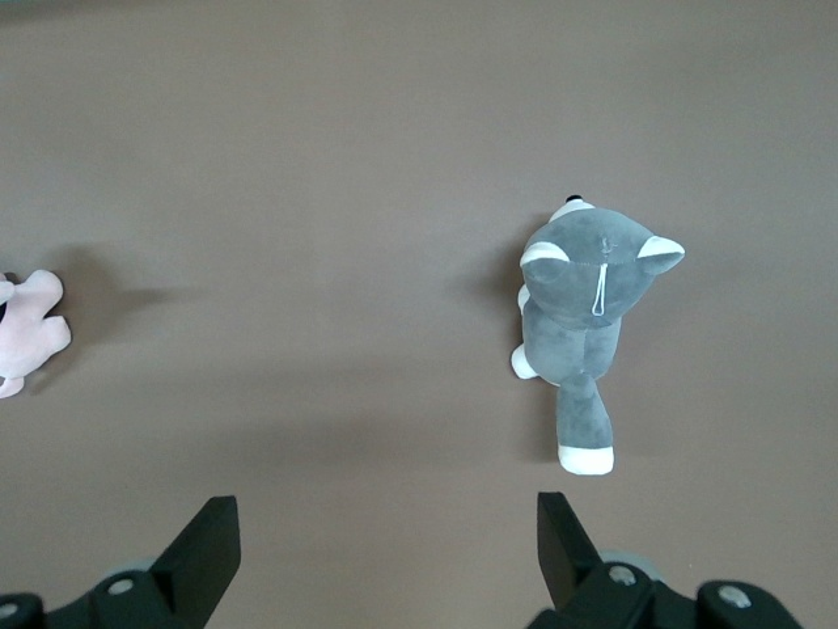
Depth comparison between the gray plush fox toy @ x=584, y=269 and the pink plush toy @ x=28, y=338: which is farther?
The pink plush toy.

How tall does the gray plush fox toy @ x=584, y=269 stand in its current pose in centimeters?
15.4 centimetres.

